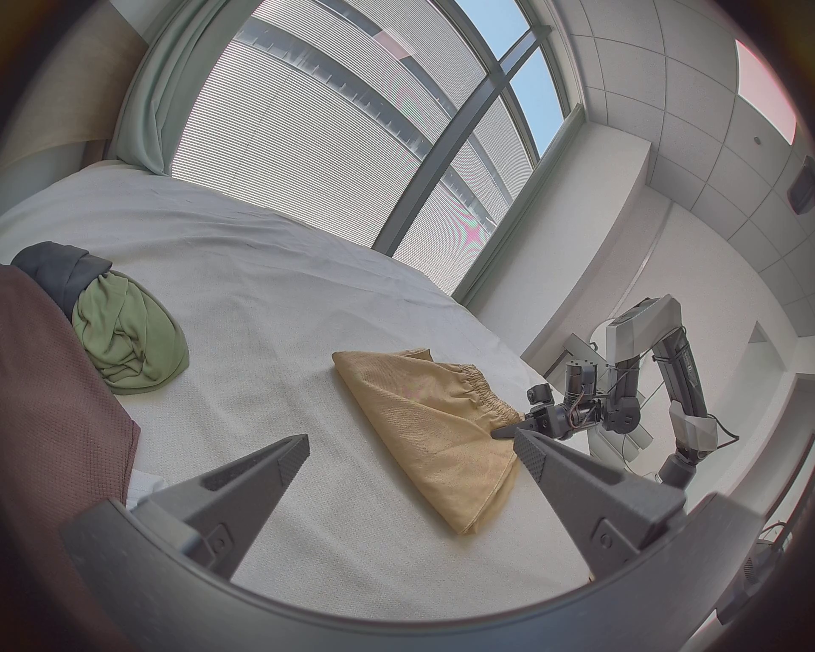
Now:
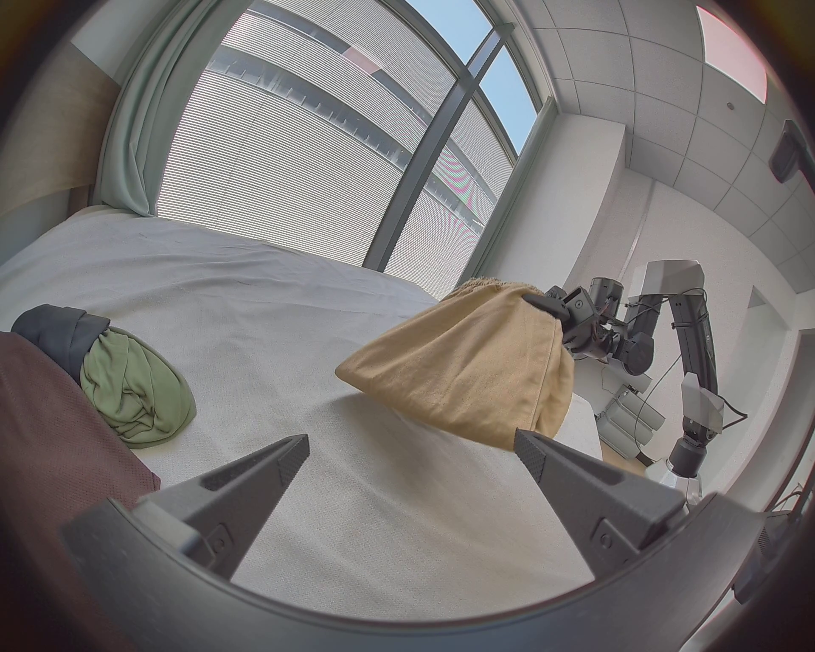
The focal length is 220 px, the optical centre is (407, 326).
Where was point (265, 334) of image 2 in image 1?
[268, 297]
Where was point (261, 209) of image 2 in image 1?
[275, 181]
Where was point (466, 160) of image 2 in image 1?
[486, 157]
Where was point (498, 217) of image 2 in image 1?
[512, 218]
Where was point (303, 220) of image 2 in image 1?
[316, 197]
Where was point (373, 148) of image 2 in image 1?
[394, 134]
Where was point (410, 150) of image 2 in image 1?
[431, 141]
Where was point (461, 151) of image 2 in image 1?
[482, 147]
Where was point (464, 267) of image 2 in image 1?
[472, 264]
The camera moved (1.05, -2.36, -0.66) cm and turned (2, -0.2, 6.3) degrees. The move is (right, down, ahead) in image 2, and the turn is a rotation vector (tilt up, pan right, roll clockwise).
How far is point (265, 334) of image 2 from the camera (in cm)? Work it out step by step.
Match in image 1: (268, 297)
Lens distortion: too large to triangulate
Depth by eye ≈ 32.7 cm
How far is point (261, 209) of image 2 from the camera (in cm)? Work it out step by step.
Match in image 1: (275, 181)
Lens distortion: too large to triangulate
Depth by eye ≈ 87.6 cm
